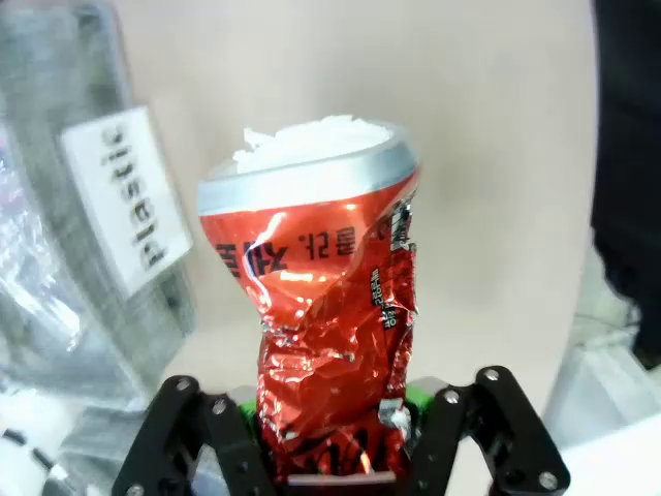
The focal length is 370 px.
Can you measure point (x=163, y=283) to point (x=31, y=113) in centimetres? 14.8
Find the distance between point (x=31, y=113) and the camera. Measure in centimetres. 13.6
distance from camera to point (x=379, y=204) in centimetres? 8.8
How far into the scene is point (x=254, y=221), counting from the camera in centimetres? 8.9
I'd like to know how much farther point (x=247, y=304) is than point (x=163, y=283) from where the camera is. Measure in centimetres. 4.9
